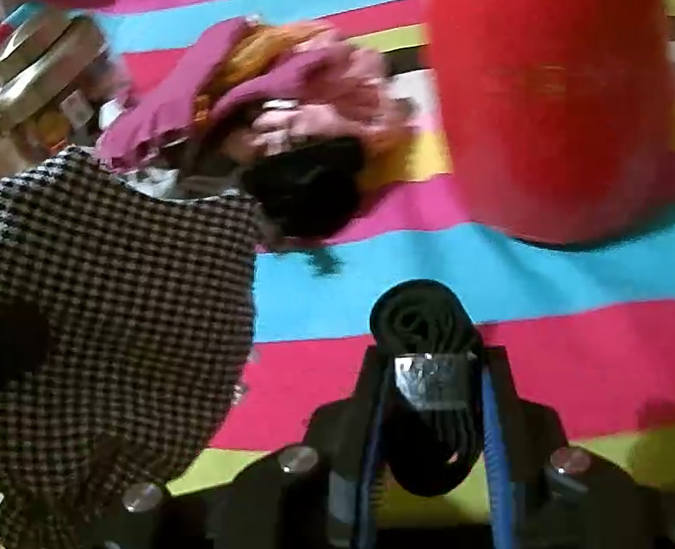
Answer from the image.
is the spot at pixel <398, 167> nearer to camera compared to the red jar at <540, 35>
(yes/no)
No.

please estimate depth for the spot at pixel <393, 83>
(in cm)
About 41.5 centimeters.

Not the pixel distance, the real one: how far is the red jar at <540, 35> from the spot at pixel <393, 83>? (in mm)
About 248 millimeters.

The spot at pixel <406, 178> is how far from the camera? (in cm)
About 34.6 centimeters.

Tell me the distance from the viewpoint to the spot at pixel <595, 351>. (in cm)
About 23.6 centimeters.

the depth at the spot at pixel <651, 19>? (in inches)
About 6.7 inches.

